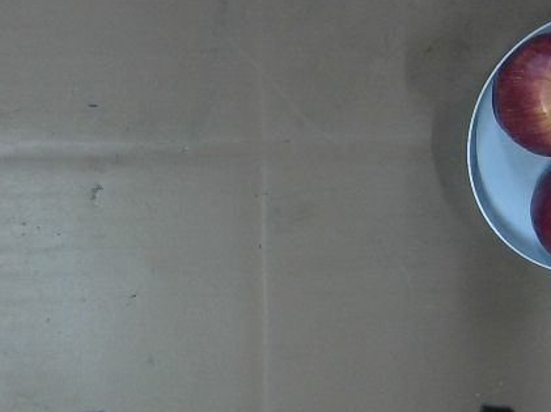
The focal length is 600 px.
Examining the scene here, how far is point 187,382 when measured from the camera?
18.04 inches

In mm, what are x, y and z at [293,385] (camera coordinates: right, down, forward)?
(14, 137, 463)

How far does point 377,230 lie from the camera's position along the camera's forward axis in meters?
0.449

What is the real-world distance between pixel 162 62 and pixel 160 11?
0.114 feet

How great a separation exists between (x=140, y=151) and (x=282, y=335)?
173mm

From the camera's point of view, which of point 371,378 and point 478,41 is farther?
point 371,378

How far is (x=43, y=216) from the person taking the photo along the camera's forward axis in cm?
43.3

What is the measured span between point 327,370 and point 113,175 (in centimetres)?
21.7

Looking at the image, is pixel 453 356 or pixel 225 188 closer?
pixel 225 188

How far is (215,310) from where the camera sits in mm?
451

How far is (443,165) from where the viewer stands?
44.4 cm

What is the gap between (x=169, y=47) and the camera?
0.421 meters

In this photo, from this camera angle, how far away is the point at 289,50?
426 mm

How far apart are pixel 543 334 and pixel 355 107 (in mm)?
225

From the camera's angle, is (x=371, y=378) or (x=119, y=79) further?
(x=371, y=378)

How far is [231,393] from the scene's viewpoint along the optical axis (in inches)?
18.17

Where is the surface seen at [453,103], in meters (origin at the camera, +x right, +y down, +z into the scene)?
(0.127, -0.073, 0.438)

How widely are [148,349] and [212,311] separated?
0.186 feet

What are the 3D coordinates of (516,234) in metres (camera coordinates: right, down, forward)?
(0.173, 0.021, 0.443)

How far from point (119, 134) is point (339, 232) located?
175mm

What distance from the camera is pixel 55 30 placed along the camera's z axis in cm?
41.4
